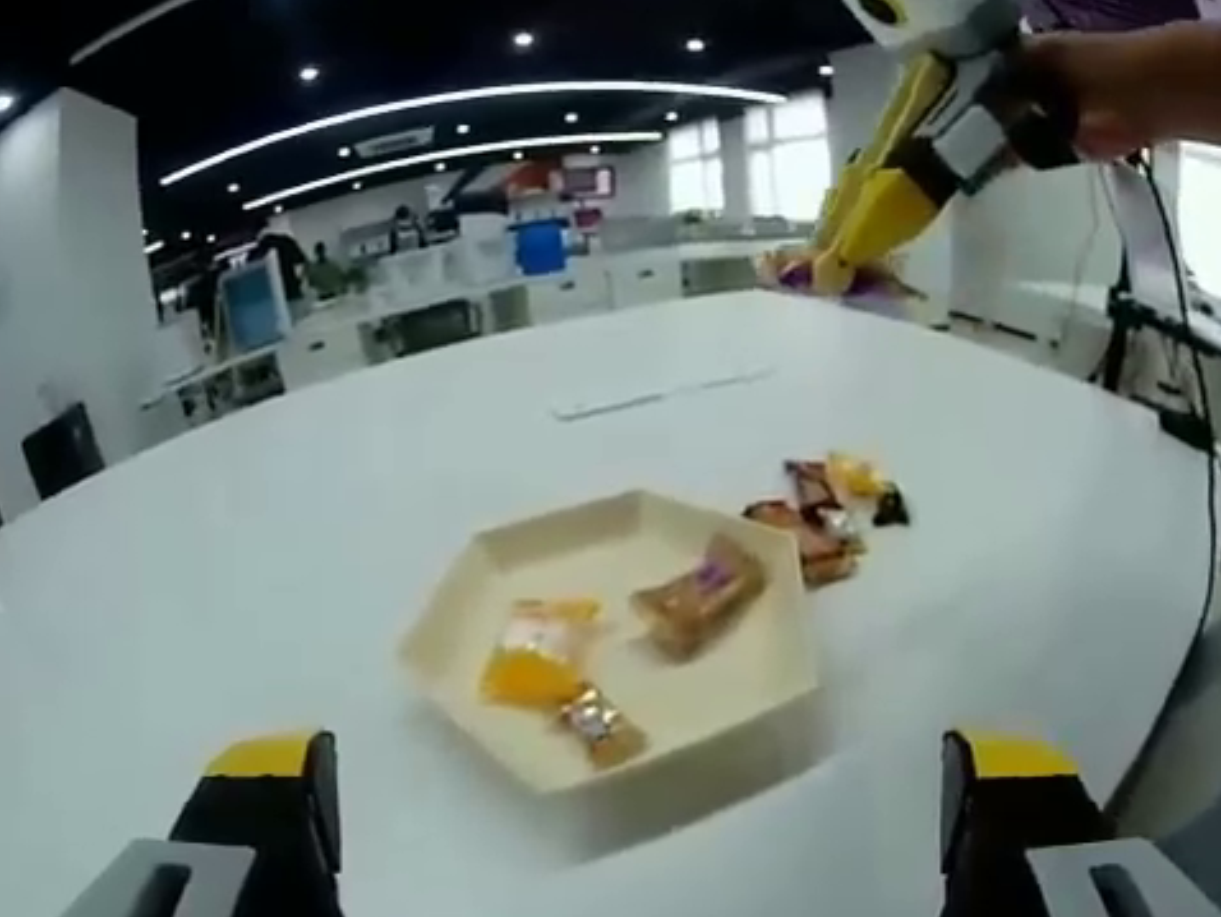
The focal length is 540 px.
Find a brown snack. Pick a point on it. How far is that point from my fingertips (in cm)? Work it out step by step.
Where the fingertips would meet: pixel (619, 719), depth ≈ 12.4 cm
Brown snack: pixel (685, 611), depth ≈ 27.3 cm
Ahead = object depth − fingertip depth = 27.3 − 12.4 = 14.9 cm
Right of the fingertips ≈ 3.1 cm
Down from the fingertips ≈ 0.1 cm
Straight-line distance = √(ahead² + right² + down²) = √(14.9² + 3.1² + 0.1²) = 15.2 cm
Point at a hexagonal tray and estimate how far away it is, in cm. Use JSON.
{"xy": [606, 547], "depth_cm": 35.6}
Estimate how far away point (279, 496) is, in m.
0.506
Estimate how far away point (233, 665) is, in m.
0.280
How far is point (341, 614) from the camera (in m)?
0.327
